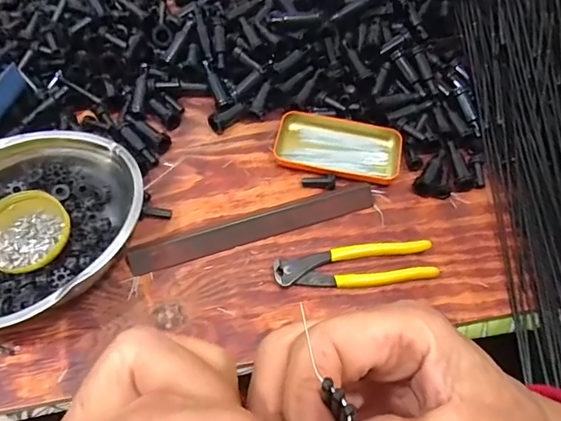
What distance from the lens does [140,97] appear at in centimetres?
56.8

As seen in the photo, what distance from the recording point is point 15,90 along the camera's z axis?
51.0cm

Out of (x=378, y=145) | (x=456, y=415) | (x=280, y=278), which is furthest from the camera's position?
(x=378, y=145)

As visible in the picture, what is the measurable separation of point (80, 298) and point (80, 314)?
0.016 m

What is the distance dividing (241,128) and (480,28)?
36.7 cm

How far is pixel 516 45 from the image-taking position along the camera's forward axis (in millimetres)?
620

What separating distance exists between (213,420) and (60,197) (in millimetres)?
435

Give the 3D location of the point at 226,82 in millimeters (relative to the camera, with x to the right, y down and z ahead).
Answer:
(-69, -164, 594)

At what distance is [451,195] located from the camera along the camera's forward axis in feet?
1.733

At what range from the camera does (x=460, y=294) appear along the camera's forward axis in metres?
0.471

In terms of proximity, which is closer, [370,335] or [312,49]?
[370,335]

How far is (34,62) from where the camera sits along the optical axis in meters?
0.567

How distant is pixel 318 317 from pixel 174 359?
0.333 metres

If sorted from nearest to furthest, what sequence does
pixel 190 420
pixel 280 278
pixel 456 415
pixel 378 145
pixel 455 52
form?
pixel 190 420 → pixel 456 415 → pixel 280 278 → pixel 378 145 → pixel 455 52

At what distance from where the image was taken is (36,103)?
0.548 metres

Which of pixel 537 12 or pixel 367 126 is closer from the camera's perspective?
pixel 367 126

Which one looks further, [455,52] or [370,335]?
[455,52]

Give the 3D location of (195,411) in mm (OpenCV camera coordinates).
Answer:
(-22, 52, 119)

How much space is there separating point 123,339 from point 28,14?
58.3cm

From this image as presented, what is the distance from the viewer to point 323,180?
52.0cm

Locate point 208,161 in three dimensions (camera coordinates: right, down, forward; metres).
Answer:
(-0.085, -0.057, 0.543)

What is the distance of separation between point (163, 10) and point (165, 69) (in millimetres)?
105

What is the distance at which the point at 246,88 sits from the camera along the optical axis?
58.3 cm
